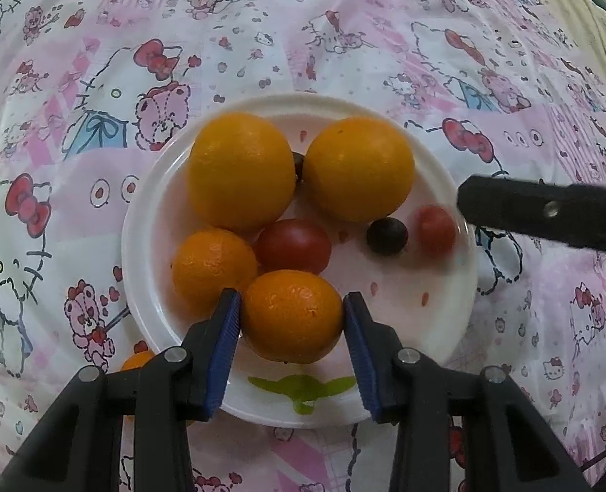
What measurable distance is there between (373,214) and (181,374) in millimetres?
120

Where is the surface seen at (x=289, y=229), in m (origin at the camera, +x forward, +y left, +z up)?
(0.148, 0.007, 0.008)

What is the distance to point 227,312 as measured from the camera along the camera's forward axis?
0.101 meters

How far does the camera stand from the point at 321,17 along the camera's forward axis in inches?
8.68

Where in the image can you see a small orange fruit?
(136, 361)

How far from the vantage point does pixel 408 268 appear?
6.79 inches

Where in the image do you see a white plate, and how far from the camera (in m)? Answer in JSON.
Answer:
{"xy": [410, 329], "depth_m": 0.152}

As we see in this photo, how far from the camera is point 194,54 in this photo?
19.4 cm

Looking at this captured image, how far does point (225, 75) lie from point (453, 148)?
7.05 inches

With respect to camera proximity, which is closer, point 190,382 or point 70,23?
point 190,382

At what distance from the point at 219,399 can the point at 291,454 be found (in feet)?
0.296

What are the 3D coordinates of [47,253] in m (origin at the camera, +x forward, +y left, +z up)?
(0.131, 0.152, -0.008)

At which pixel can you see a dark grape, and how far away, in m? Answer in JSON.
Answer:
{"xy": [387, 237], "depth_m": 0.170}

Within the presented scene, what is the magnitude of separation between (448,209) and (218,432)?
0.185 m

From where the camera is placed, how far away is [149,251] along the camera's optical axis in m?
0.140

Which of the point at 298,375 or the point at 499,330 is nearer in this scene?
the point at 298,375

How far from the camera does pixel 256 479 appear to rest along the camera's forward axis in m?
0.124

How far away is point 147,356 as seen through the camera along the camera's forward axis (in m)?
0.119

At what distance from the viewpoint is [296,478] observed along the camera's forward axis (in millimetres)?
127
